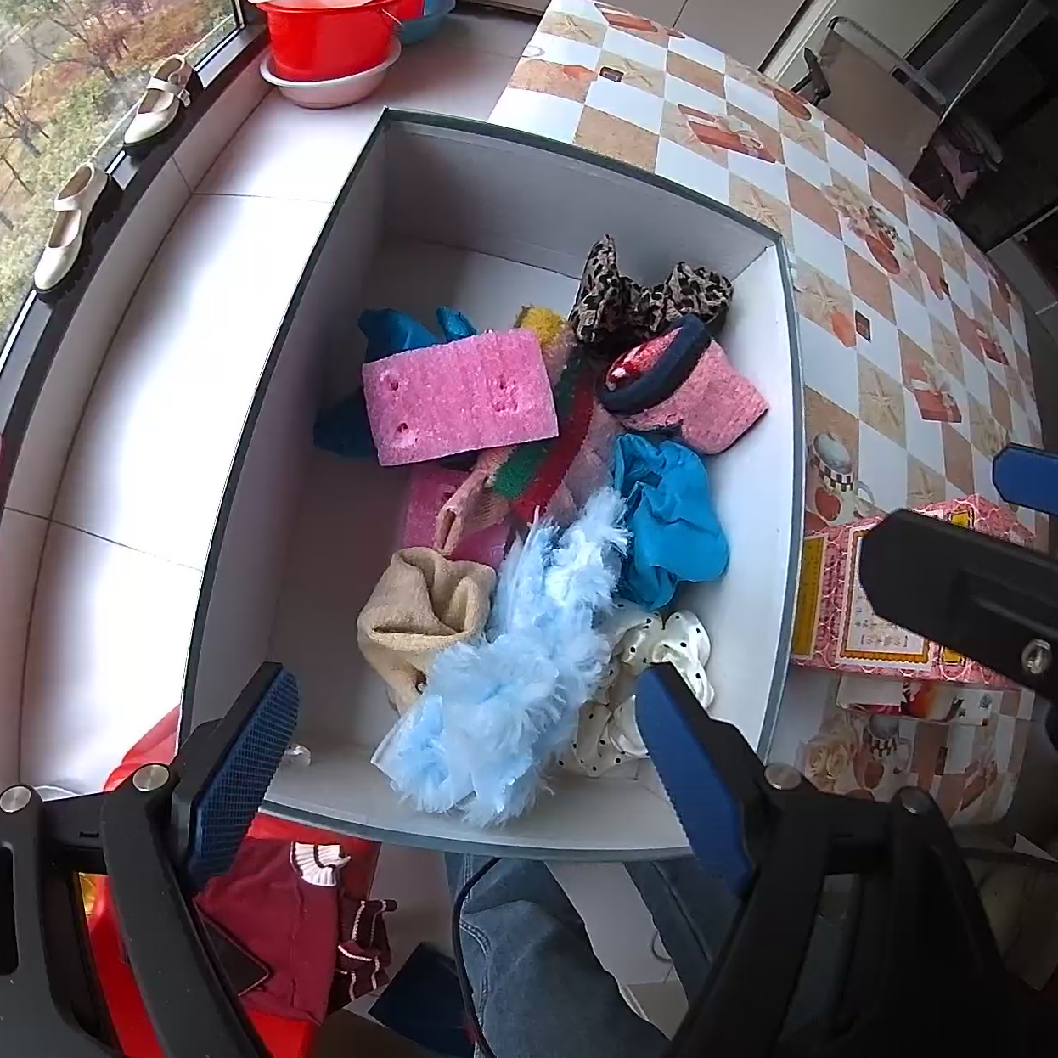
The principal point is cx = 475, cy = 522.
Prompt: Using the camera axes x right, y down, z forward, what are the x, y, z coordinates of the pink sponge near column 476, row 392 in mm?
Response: (4, -52, 187)

